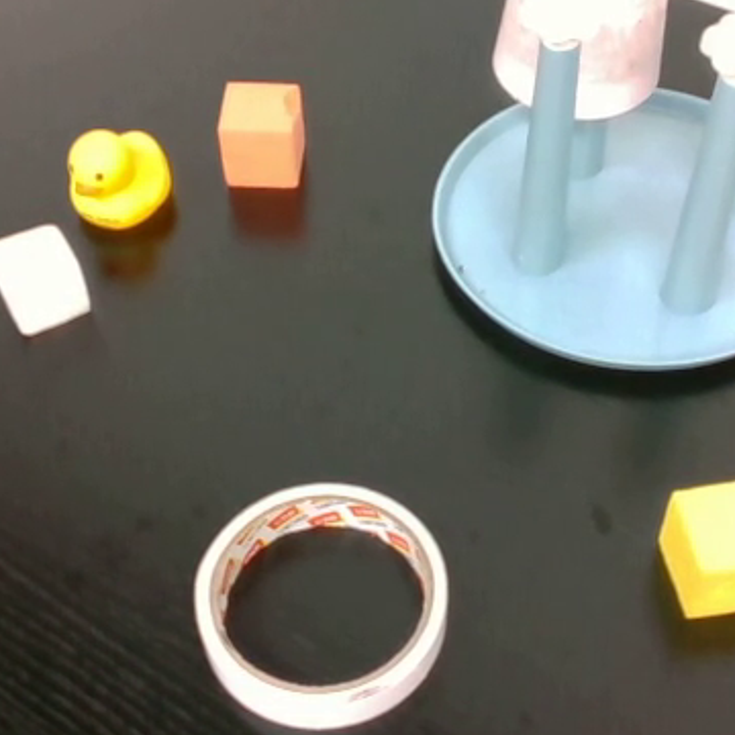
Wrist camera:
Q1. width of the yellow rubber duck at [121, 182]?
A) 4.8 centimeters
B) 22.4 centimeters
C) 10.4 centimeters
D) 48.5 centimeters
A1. A)

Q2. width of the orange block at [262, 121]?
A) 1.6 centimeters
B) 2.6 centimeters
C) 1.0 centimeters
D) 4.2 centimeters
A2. D)

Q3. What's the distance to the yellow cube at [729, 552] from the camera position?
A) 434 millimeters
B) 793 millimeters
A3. A)

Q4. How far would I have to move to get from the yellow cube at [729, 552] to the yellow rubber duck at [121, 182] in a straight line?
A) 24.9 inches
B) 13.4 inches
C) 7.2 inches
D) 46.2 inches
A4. B)

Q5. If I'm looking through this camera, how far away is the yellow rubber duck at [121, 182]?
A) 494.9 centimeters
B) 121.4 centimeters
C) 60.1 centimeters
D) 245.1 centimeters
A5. C)

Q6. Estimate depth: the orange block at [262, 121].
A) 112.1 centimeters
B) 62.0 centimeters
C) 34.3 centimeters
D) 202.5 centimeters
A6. B)

